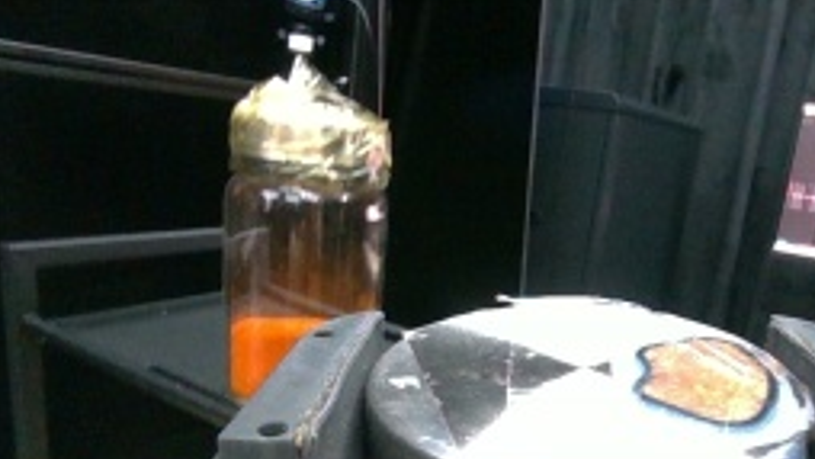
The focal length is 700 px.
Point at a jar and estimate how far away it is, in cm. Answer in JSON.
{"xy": [306, 139], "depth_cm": 23.5}
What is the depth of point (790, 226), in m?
1.90
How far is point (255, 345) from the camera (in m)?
0.26
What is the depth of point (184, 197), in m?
1.25
